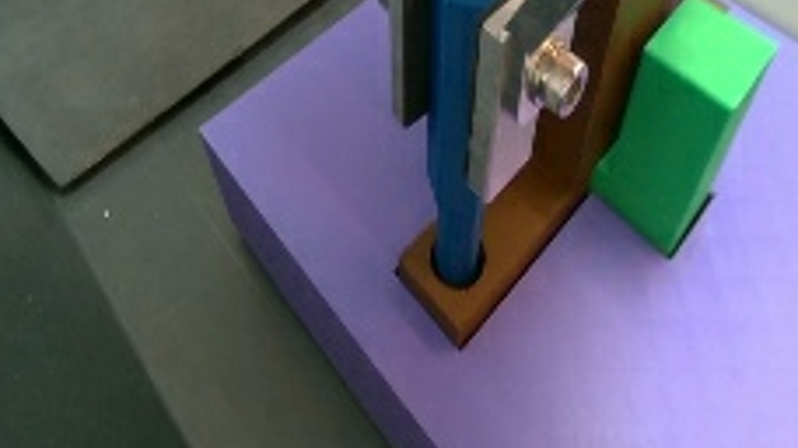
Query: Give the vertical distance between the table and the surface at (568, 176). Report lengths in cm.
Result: 7.0 centimetres
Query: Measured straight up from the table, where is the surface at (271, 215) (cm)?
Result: 5.4 centimetres
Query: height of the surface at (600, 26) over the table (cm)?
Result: 11.8 centimetres
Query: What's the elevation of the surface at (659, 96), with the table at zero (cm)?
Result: 9.9 centimetres
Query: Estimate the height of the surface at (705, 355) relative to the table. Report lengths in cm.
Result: 5.4 centimetres
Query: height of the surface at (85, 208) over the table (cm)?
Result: 0.0 centimetres
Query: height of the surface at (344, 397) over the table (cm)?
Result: 0.0 centimetres
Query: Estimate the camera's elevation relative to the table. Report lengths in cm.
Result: 21.9 centimetres
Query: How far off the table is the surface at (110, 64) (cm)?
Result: 2.7 centimetres
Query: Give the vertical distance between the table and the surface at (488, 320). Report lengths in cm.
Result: 5.4 centimetres
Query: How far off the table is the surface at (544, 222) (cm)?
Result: 6.4 centimetres
